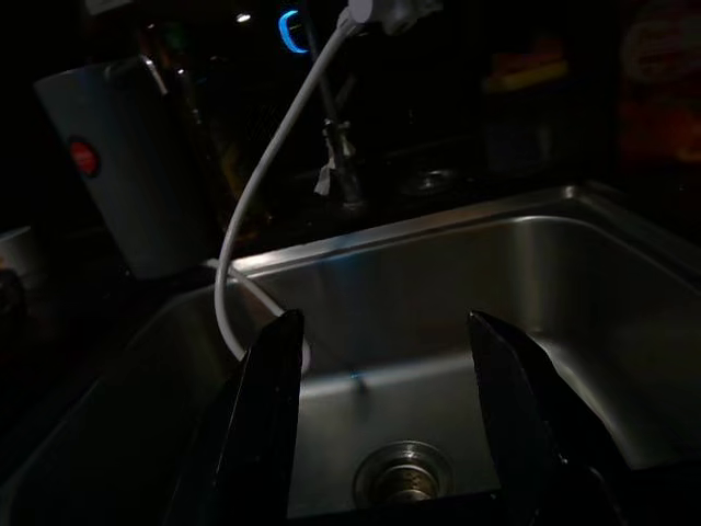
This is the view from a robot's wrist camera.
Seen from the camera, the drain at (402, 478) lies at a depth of 48.0 cm.
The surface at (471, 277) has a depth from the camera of 53.2 cm.
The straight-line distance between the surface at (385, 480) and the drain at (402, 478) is 1.9 cm.
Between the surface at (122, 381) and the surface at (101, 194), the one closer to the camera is the surface at (122, 381).
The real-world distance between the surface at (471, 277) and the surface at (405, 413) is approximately 17.9 cm.
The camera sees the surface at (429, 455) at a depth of 48.2 cm.
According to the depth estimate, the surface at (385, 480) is 48.3 cm from the camera.
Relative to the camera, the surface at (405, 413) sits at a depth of 52.4 cm.
